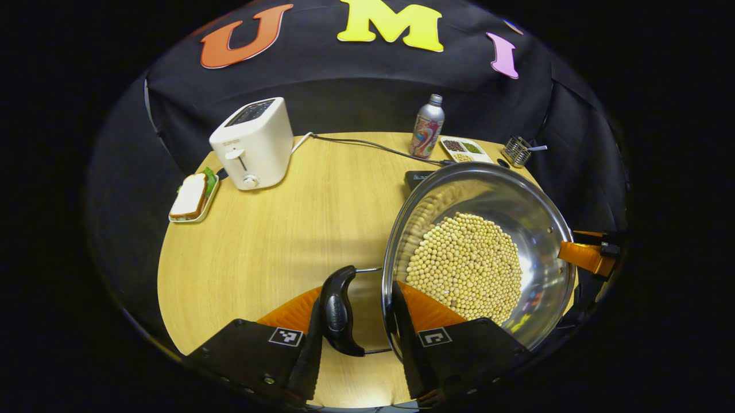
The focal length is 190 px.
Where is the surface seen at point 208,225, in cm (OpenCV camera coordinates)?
(-31.6, 3.6, 26.9)

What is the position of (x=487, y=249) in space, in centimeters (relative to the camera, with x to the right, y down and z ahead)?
(15.0, 5.6, 18.7)

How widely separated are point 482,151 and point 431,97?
278 millimetres

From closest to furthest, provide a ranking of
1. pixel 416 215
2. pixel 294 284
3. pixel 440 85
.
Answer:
pixel 416 215 → pixel 294 284 → pixel 440 85

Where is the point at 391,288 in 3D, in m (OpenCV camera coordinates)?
(0.017, 0.057, 0.108)

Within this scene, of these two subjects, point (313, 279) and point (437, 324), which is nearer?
point (437, 324)

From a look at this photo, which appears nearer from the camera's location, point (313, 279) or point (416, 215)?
point (416, 215)

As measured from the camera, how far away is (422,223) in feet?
0.61

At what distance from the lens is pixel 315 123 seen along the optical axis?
46.7 centimetres

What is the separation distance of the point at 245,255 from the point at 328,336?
9.70 inches

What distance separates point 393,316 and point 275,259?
9.12 inches

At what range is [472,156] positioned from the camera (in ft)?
1.40

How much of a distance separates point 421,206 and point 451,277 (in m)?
0.10

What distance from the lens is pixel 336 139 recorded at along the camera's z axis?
0.46 meters

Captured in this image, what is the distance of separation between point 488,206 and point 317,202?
28.6cm

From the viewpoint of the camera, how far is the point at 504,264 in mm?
175

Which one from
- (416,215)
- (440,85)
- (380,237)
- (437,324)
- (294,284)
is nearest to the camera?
(437,324)

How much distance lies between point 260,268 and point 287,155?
0.28m

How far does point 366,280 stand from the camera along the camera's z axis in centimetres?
24.8

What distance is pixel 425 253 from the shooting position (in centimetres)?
18.6

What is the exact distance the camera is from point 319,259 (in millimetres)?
270

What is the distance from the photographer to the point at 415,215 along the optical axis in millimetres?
160

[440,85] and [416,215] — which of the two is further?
[440,85]
